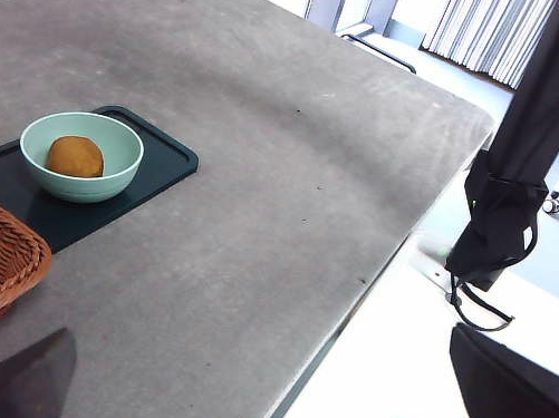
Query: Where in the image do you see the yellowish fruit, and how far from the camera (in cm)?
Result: [76, 155], 52.4 cm
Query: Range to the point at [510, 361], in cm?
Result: 10.0 cm
